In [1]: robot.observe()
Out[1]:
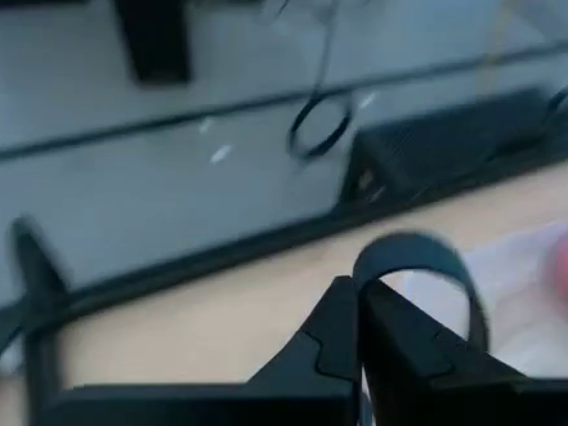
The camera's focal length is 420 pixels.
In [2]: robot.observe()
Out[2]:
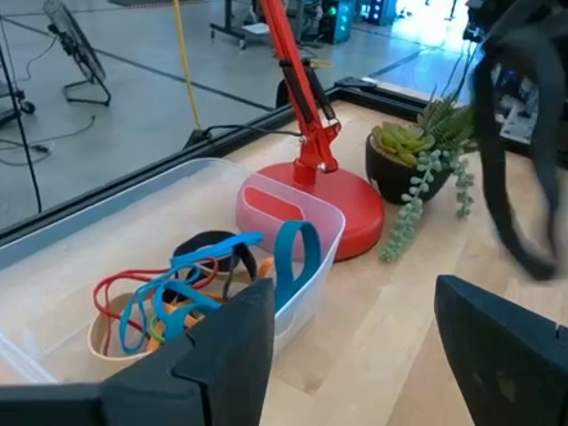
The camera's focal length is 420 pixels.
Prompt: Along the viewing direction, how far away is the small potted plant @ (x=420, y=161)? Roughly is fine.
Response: approx. 420 millimeters

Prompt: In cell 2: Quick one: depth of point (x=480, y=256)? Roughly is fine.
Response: approx. 402 millimeters

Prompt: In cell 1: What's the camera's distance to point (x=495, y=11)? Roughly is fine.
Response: approx. 2633 millimeters

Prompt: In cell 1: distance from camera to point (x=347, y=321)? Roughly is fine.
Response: approx. 76 millimeters

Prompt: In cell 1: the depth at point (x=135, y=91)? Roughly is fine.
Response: approx. 1832 millimeters

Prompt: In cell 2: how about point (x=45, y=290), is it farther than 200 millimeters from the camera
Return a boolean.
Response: true

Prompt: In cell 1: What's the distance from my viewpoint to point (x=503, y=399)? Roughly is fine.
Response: approx. 36 millimeters

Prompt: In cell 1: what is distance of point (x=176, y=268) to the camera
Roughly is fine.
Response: approx. 361 millimeters

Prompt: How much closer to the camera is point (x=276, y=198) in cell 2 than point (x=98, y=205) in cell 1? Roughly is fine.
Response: 1106 millimeters

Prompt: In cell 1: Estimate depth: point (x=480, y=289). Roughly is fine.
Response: approx. 376 millimeters

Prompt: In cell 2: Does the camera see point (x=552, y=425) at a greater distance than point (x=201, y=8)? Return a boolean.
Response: false

